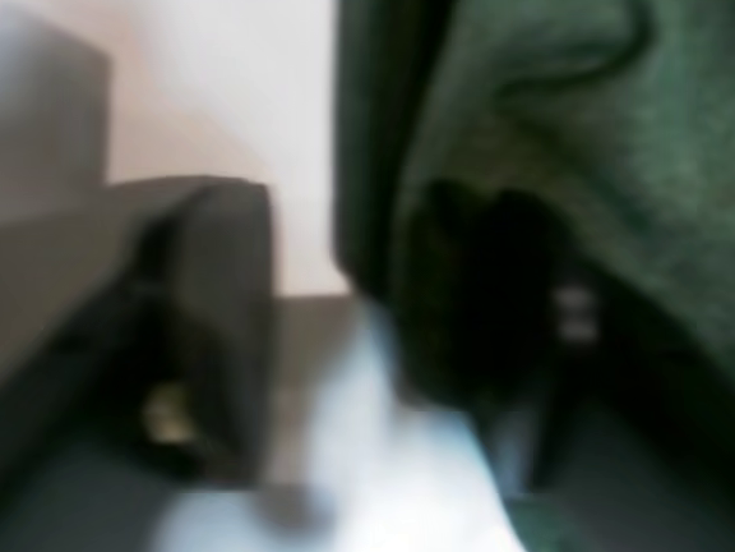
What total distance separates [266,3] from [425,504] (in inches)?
3.22

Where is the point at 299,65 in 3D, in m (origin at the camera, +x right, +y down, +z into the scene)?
(-0.010, -0.030, 0.100)

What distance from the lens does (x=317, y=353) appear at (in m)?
0.100

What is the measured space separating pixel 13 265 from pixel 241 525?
0.050m

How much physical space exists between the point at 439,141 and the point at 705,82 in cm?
4.1

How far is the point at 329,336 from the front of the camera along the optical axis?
10.0cm

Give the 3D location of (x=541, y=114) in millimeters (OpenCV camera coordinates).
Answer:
(24, -23, 99)

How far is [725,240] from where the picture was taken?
0.104 meters

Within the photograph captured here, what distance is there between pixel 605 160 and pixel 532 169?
1.1 cm

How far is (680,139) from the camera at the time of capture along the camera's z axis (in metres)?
0.102

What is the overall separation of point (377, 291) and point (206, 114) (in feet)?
0.117

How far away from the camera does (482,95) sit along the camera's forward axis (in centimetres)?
9.7

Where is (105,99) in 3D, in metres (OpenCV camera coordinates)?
(-0.037, -0.025, 0.100)

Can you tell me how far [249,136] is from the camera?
4.00 inches

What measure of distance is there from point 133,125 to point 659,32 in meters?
0.076

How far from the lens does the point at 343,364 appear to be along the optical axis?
10.0 centimetres

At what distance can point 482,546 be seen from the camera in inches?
4.69

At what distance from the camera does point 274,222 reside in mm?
97
